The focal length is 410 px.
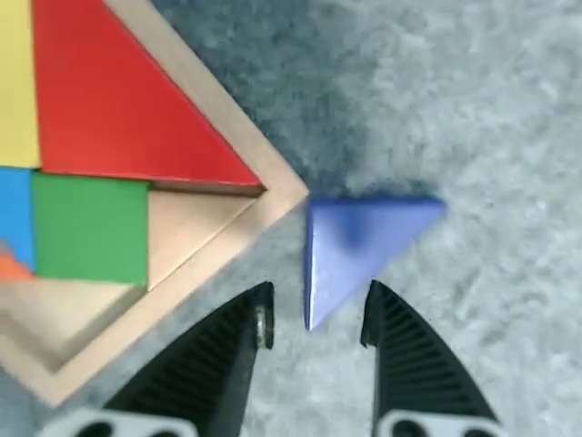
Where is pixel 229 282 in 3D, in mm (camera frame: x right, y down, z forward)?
(-26, 23, 149)

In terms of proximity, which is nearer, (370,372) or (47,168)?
(47,168)

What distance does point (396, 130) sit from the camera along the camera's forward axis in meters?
0.138

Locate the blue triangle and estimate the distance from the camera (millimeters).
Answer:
[350, 241], 143 millimeters

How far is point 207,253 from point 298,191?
1.45 inches

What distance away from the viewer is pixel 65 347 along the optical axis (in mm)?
149

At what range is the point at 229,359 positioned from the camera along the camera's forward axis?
0.094 metres

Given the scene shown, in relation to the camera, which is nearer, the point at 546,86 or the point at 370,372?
the point at 546,86

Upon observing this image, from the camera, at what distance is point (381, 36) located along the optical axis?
131mm

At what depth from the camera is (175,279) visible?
139mm

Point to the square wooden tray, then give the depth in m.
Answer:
(283,186), 0.133 m

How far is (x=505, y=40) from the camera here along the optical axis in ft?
0.436

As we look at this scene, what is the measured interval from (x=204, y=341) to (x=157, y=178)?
5.7 centimetres

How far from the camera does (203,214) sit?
0.437 feet

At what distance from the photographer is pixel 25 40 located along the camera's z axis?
118 millimetres

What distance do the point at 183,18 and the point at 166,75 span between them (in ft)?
0.065

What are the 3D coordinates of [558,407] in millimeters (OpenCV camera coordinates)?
(106, 77, 168)

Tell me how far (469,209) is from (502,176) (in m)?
0.016

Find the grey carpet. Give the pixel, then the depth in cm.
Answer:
(490, 108), 13.8 cm
